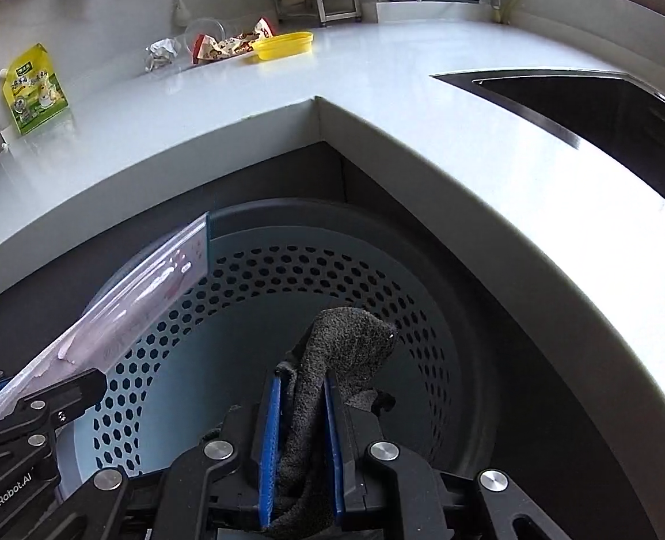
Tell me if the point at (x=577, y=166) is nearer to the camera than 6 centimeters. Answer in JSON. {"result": false}
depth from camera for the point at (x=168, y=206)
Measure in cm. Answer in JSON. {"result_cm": 23}
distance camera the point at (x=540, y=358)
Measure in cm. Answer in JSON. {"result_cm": 13}
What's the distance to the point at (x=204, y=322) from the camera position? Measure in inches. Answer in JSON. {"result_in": 12}
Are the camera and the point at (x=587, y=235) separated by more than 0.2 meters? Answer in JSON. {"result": false}
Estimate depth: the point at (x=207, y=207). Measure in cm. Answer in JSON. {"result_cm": 25}
